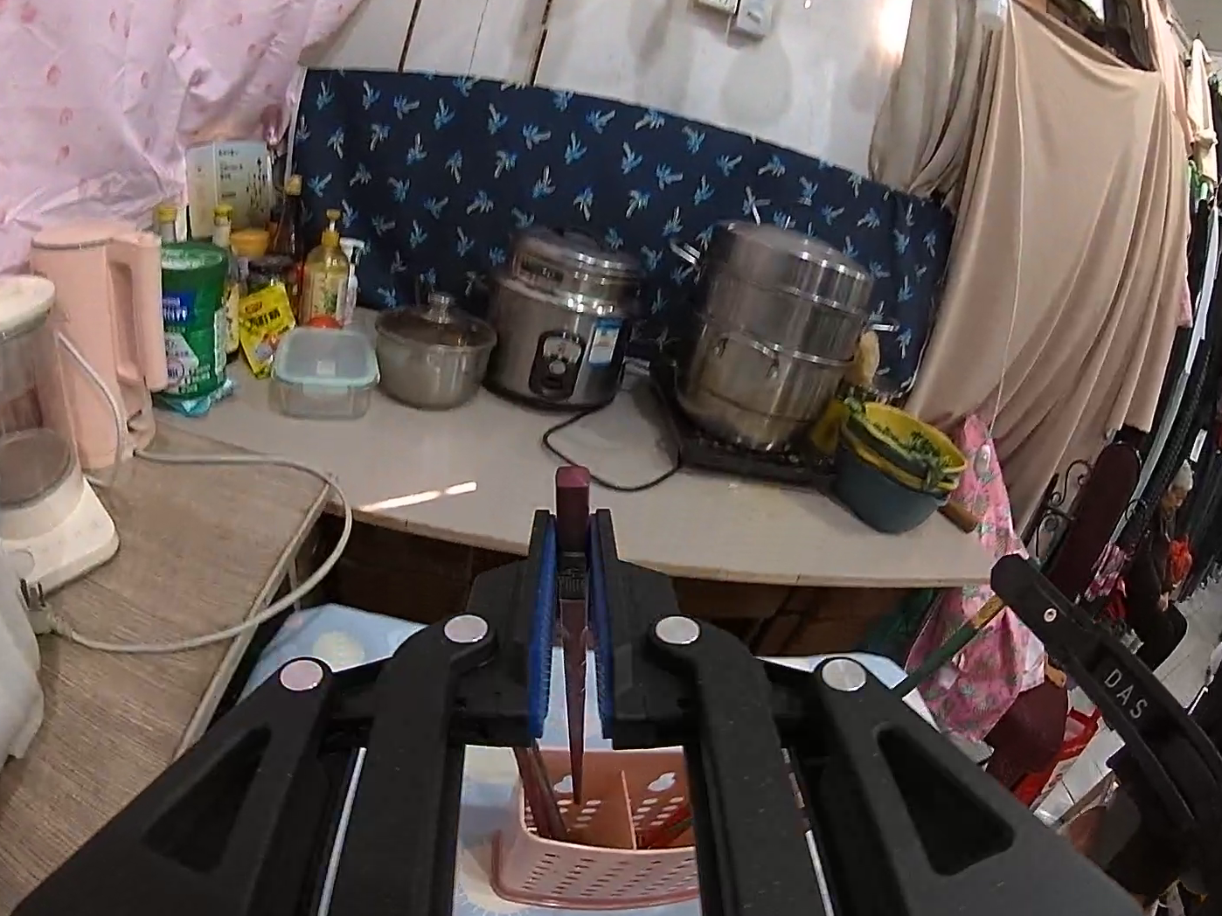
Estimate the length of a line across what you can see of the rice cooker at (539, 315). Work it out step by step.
Actual size ≈ 22.5 cm
Opposite edges: (489, 307), (629, 331)
Size in pixels = √((629 − 489)² + (331 − 307)²) = 142 px
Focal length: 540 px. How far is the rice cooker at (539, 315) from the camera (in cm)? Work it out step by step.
Distance from the camera = focal length × actual size ÷ size in pixels = 540 × 22.5 ÷ 142 = 85.6 cm
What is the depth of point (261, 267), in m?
0.750
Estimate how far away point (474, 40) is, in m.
0.955
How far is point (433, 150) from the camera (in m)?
0.958
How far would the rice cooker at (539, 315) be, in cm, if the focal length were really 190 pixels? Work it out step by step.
Distance from the camera = focal length × actual size ÷ size in pixels = 190 × 22.5 ÷ 142 = 30.1 cm
